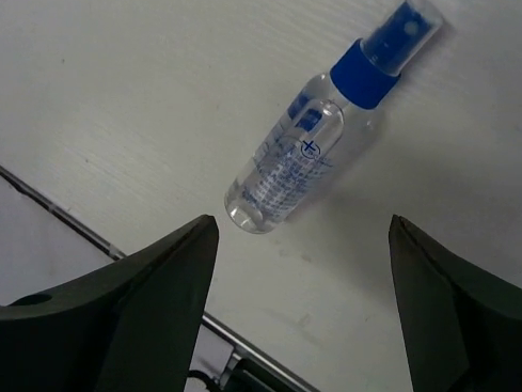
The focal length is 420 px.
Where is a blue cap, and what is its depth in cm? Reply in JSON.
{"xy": [366, 73], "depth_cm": 15.1}
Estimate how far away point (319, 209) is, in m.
0.220
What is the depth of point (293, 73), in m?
0.189
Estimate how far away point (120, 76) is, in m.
0.236
